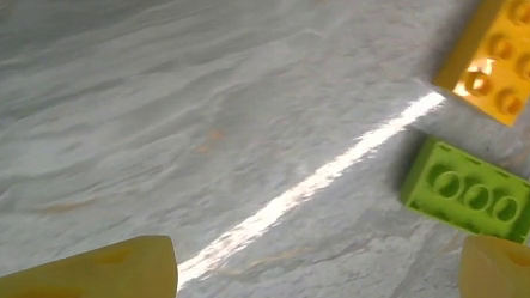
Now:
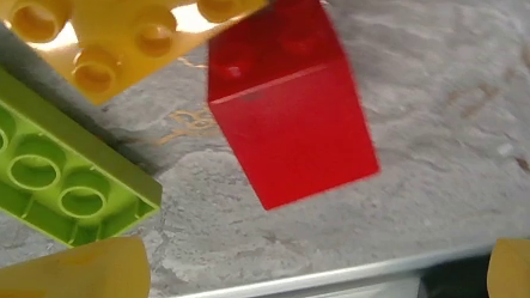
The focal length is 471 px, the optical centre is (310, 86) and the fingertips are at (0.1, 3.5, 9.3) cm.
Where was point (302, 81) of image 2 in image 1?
out of view
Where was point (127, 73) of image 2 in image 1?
[522, 98]
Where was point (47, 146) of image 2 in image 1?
[481, 175]
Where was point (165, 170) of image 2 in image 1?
out of view
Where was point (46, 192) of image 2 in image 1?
[482, 214]
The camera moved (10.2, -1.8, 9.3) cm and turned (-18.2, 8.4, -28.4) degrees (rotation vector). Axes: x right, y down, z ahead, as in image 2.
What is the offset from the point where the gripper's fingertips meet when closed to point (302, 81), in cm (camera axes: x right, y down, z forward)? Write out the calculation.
In image 1: out of view, so can't triangulate
Estimated depth ~ 10.0 cm
Right of the camera = (x - centre x) * depth / focal length = (302 - 310) * 10.0 / 471 = -0.2 cm
Down from the camera = (y - centre y) * depth / focal length = (81 - 86) * 10.0 / 471 = -0.1 cm
From the fingertips = (right, down, depth) - fingertips = (-0.2, -0.1, 10.0) - (0.1, 3.5, 9.3) = (-0.3, -3.6, 0.7) cm
Between the fingers? no
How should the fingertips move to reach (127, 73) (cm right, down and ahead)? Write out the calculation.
In image 1: (522, 98)
Lens distortion: small
With the camera's turn undone = (522, 98) rotated by (18.2, -8.4, 28.4) degrees = (453, 35)
Shift in x = 453 - 127 = 326 px
Pixels from centre = 453 - 310 = 143 px
Depth = (focal length * move right - pixels from centre * move ahead) / shift = (471 * 10.2 - 143 * 9.3) / 326 = (4804.2 - 1329.9) / 326 = 3474.3 / 326 = 10.7 cm
Right of the camera = (x - centre x) * depth / focal length = (127 - 310) * 10.7 / 471 = -4.2 cm
Down from the camera = (y - centre y) * depth / focal length = (73 - 86) * 10.7 / 471 = -0.3 cm
From the fingertips = (right, down, depth) - fingertips = (-4.2, -0.3, 10.7) - (0.1, 3.5, 9.3) = (-4.3, -3.8, 1.4) cm
Between the fingers? no
